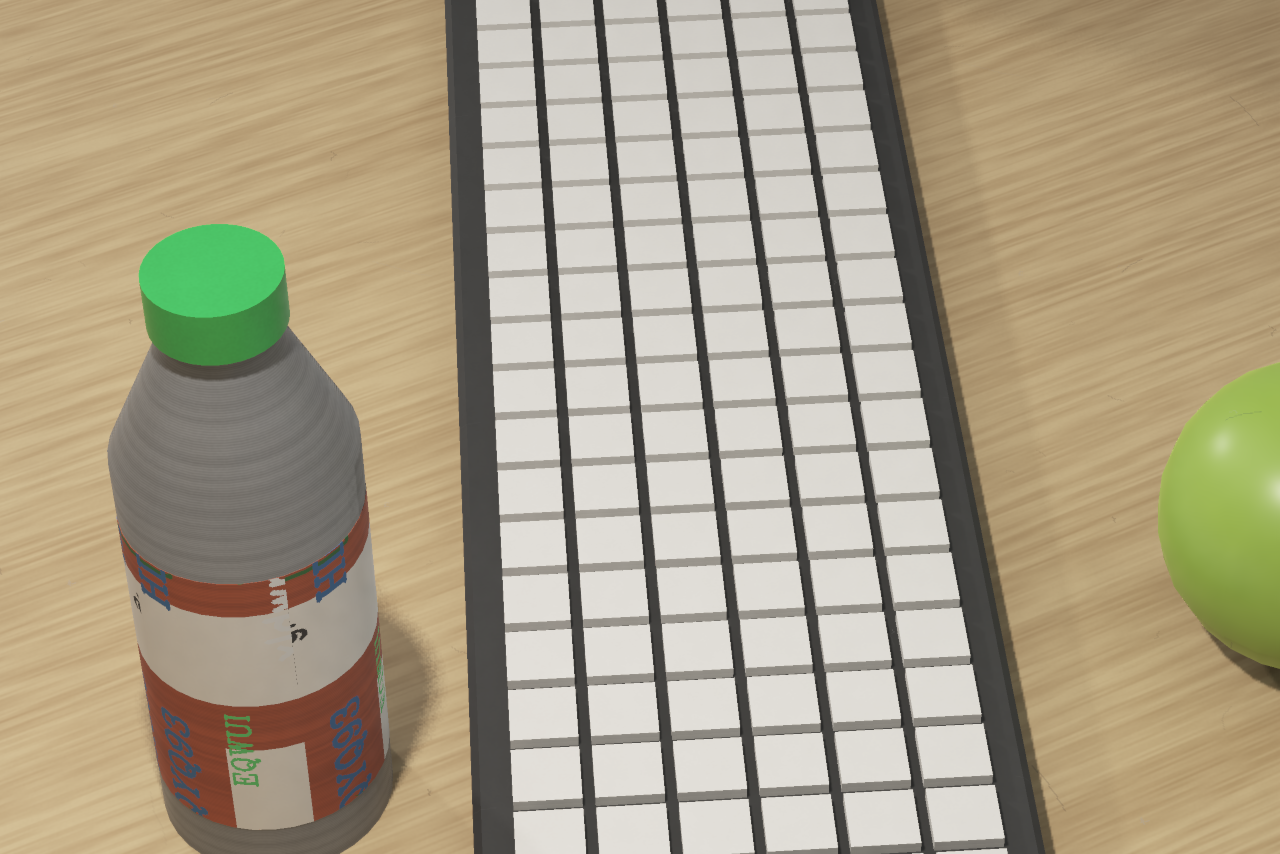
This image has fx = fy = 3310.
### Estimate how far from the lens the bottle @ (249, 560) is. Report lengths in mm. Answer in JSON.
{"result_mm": 700}

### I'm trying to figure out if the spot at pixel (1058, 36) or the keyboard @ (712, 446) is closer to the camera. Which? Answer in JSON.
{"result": "keyboard @ (712, 446)"}

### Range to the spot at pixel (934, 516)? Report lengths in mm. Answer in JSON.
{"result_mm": 828}

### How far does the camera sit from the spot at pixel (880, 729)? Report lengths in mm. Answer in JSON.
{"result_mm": 776}

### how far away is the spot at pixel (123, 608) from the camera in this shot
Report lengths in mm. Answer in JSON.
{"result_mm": 832}

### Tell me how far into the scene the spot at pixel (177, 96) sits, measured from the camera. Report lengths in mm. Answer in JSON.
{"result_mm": 988}

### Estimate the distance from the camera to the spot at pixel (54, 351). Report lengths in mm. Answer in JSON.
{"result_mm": 904}

